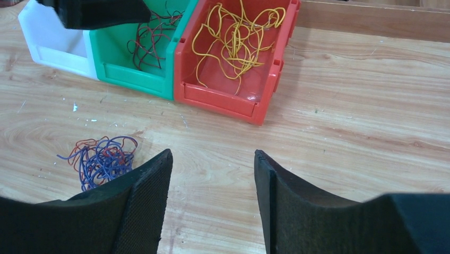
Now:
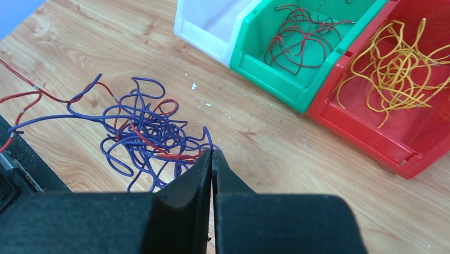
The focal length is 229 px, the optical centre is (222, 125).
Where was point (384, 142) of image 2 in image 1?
[234, 102]
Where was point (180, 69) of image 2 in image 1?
[56, 95]
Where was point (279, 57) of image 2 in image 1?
[145, 57]
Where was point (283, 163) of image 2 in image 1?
[172, 148]
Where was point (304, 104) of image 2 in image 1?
[168, 92]
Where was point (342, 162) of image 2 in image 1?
[218, 129]
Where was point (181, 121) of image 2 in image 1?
[71, 145]
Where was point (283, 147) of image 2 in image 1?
[169, 134]
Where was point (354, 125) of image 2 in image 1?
[210, 96]
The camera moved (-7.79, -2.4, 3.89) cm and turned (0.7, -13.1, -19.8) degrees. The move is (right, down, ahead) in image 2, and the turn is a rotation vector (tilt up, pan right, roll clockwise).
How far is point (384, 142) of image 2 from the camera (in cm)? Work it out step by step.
In image 1: (234, 102)
Lens distortion: small
With the camera's turn undone = (234, 102) rotated by (-0.7, 13.1, 19.8) degrees = (294, 119)
Disparity in x = 294 - 384 = -90 px
Pixels from centre = 294 - 222 = 72 px
Depth = (focal length * move right - pixels from centre * move ahead) / disparity = (229 * (-7.79) - 72 * 3.89) / (-90) = (-1783.91 - 280.08) / (-90) = -2063.99 / (-90) = 22.9 cm
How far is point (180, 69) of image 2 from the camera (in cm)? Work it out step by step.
In image 1: (56, 95)
Lens distortion: small
With the camera's turn undone = (56, 95) rotated by (-0.7, 13.1, 19.8) degrees = (141, 61)
Disparity in x = 141 - 180 = -39 px
Pixels from centre = 141 - 222 = -81 px
Depth = (focal length * move right - pixels from centre * move ahead) / disparity = (229 * (-7.79) - (-81) * 3.89) / (-39) = (-1783.91 - (-315.09)) / (-39) = -1468.82 / (-39) = 37.7 cm
